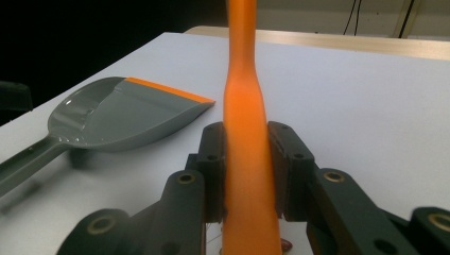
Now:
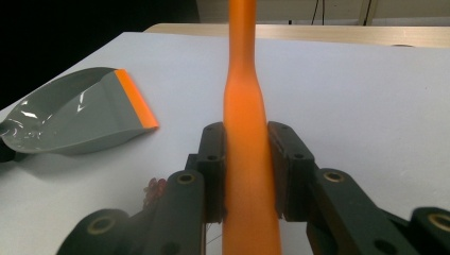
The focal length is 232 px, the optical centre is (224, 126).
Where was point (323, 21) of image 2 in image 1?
[355, 34]
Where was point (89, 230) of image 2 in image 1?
on the gripper
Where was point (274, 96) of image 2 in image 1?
[354, 114]
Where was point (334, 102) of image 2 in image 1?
[435, 128]
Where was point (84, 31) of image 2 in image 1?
[117, 29]
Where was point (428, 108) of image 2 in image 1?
out of view
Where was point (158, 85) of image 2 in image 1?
[210, 91]
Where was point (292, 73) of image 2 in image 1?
[370, 89]
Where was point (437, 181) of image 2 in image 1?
out of view
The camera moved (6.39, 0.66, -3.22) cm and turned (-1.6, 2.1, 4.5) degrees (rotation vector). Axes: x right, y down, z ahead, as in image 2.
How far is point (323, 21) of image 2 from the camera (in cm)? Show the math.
Same point in image 1: (355, 34)
Lens distortion: small
Corrected for the turn = (355, 34) rotated by (1.6, -2.1, -4.5) degrees = (338, 19)
Disparity in x = 338 - 323 = 15 px
Pixels from centre = 338 - 224 = 114 px
Depth = (focal length · move right - pixels from centre · move ahead) / disparity = (232 · 6.39 - 114 · (-3.22)) / 15 = (1482.48 - (-367.08)) / 15 = 1849.56 / 15 = 123.3 cm
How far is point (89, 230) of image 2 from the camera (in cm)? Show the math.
Same point in image 1: it moves with the camera, so can't triangulate
Depth ≈ 5.5 cm
